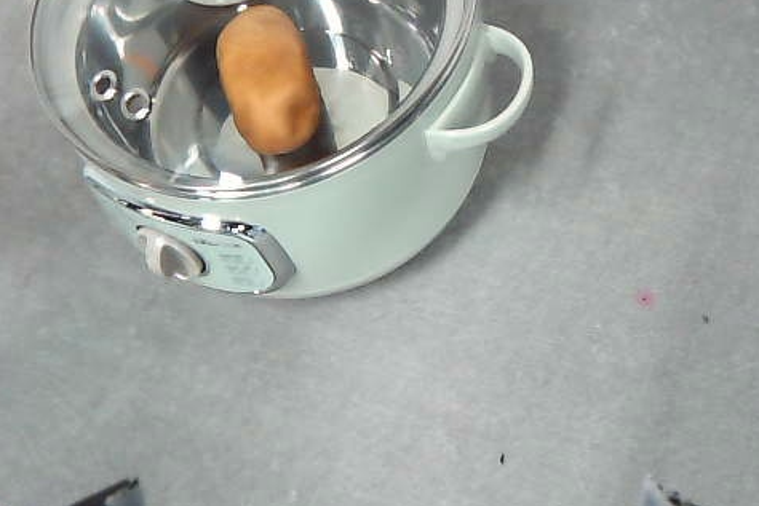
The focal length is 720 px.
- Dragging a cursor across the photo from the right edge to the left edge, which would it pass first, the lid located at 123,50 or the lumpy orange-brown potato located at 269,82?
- the lumpy orange-brown potato
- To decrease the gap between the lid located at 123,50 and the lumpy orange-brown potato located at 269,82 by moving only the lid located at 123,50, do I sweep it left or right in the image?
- right
